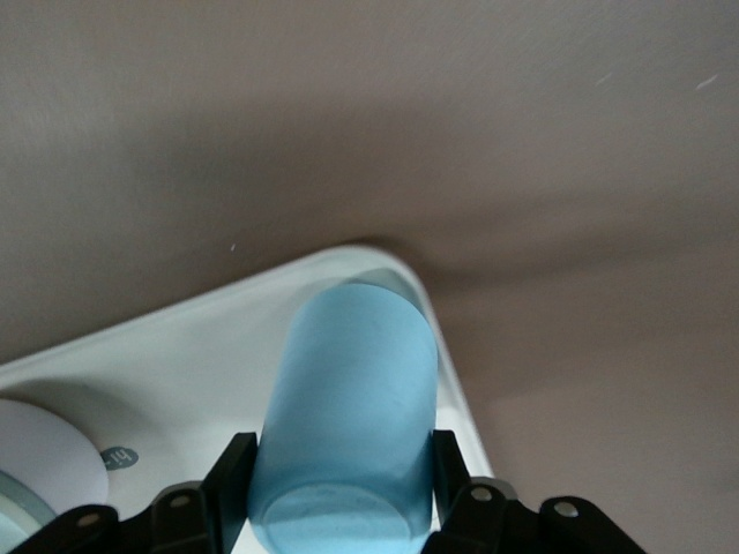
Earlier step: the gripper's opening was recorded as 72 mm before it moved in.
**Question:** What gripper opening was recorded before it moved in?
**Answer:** 72 mm

**Question:** In this image, which is closer: the spot at 161,443 or the spot at 228,81?
**Answer:** Going with the spot at 228,81.

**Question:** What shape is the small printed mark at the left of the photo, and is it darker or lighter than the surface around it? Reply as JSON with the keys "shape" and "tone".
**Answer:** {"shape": "oval", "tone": "darker"}

**Question:** Which is the more faraway one, the pale tray near 174,369 or the light blue cup near 348,404?
**Answer:** The pale tray is further.

**Question:** Depth estimate for the spot at 641,506, please. I need it in cm.
**Answer:** 26 cm or so.

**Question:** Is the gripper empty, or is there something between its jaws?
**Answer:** Something between its jaws

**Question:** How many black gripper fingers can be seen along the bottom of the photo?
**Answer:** There are two black gripper fingers.

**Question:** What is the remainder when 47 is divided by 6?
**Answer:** The remainder is 5.

